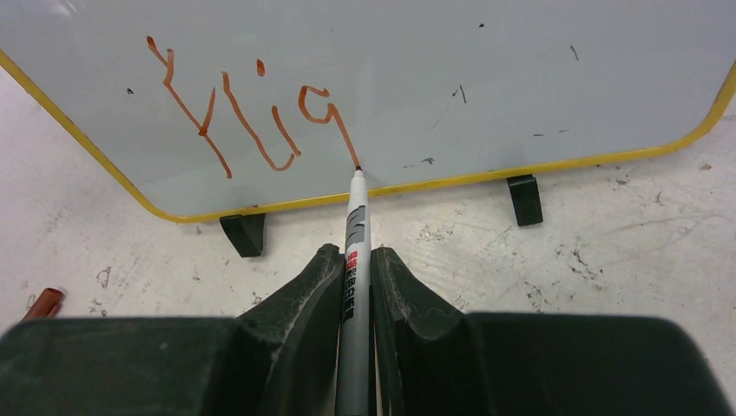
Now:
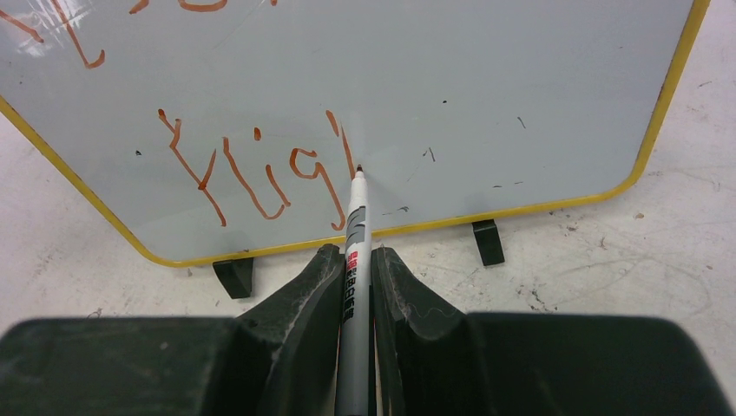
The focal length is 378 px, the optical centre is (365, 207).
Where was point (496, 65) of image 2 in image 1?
out of view
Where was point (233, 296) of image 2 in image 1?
[242, 255]
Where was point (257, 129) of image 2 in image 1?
[260, 62]
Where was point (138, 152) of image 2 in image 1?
[130, 91]
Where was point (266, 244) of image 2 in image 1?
[276, 199]
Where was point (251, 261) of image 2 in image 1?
[262, 218]
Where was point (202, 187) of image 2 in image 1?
[203, 133]
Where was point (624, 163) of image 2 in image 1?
[698, 99]
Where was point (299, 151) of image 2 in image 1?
[309, 89]
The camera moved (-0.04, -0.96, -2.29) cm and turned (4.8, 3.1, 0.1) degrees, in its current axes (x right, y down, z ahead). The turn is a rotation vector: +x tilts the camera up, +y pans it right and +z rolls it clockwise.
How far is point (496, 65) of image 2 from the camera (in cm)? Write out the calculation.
Same point in image 1: out of view, so can't triangulate
Depth: about 15.8 cm
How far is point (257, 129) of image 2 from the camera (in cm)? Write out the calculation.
Same point in image 1: (260, 62)
Lens distortion: small
Corrected for the turn = (260, 62) rotated by (-4.8, -3.1, -0.1) degrees = (241, 95)
Disparity in y = 95 - 129 = -34 px
Pixels from centre = 95 - 207 = -112 px
Depth = (focal length * move down - pixels from centre * move ahead) / disparity = (378 * (-0.96) - (-112) * (-2.29)) / (-34) = (-362.88 - 256.48) / (-34) = -619.36 / (-34) = 18.2 cm
